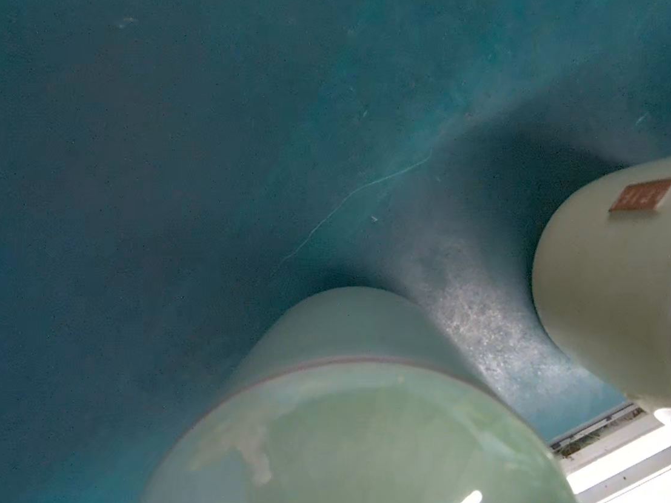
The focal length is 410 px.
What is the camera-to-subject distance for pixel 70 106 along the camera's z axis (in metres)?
0.170

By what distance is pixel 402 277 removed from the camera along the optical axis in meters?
0.167

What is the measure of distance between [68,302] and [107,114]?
0.073m

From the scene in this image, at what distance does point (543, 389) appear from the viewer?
16.6cm

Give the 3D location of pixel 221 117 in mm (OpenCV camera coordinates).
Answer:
(-44, -49, 167)

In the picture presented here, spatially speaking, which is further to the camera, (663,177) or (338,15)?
(338,15)

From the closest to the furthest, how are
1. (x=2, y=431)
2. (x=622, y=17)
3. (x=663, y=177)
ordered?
(x=663, y=177), (x=622, y=17), (x=2, y=431)

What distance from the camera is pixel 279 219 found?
16.9cm

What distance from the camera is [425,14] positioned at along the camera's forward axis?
0.158 metres

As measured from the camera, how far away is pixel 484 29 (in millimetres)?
157

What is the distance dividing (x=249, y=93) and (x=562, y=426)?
0.184 meters

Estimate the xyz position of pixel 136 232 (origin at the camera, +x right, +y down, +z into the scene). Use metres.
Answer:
(-0.080, -0.007, 0.173)

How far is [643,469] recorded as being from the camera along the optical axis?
16.2 cm

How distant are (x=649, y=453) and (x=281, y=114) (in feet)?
0.667

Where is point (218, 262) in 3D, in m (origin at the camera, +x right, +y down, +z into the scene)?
(-0.047, 0.005, 0.172)

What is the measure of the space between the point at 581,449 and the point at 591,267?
0.093 metres

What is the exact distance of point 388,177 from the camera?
0.164 metres

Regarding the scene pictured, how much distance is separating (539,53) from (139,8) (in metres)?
0.155

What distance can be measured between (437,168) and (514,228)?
0.039 meters

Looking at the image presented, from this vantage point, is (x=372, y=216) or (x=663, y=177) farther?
(x=372, y=216)

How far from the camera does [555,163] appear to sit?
159 millimetres

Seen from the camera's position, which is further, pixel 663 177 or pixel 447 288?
pixel 447 288

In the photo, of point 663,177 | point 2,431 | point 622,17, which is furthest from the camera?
point 2,431
